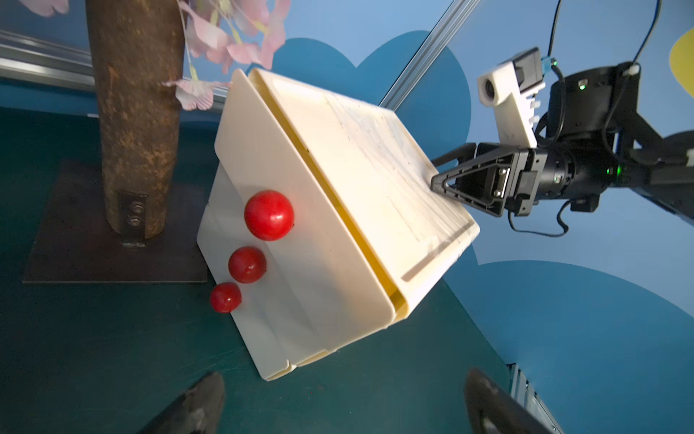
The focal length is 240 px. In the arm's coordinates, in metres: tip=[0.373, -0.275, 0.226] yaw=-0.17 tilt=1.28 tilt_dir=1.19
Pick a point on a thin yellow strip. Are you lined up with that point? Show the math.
Thin yellow strip: pixel (330, 195)
Where the gripper would land if it went straight down: (213, 431)
Error right in the image: about -0.008 m (measured parallel to the ground, though from here the point appears right of the landing spot)
Error up in the image: about 0.096 m
Image right, in the arm's axes = (cos(yaw), sin(yaw)) = (cos(-0.17), sin(-0.17)) = (0.986, -0.169)
Image up, in the arm's axes = (-sin(yaw), cos(yaw)) = (0.169, 0.986)
Move = error right * image right + error up * image up = -0.008 * (0.986, -0.169) + 0.096 * (0.169, 0.986) = (0.008, 0.096) m
New position = tip + move = (0.373, -0.275) + (0.008, 0.096) = (0.381, -0.179) m
Length of the move = sqrt(0.008^2 + 0.096^2) = 0.096 m
Lined up (within 0.02 m)? 0.096 >= 0.02, so no
